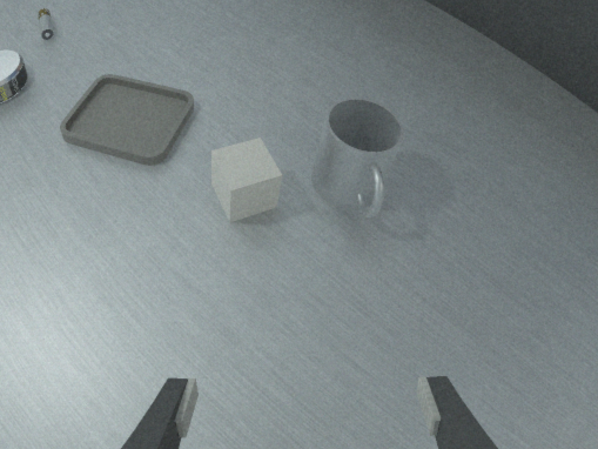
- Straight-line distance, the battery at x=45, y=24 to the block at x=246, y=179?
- 453 millimetres.
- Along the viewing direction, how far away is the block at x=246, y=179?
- 432 millimetres.
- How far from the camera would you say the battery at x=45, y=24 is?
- 585 millimetres.
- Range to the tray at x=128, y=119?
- 521 millimetres.
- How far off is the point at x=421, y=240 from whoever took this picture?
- 487 millimetres.
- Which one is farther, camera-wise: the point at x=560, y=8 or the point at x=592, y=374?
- The point at x=560, y=8.
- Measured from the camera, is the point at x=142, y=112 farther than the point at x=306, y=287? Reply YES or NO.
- YES.
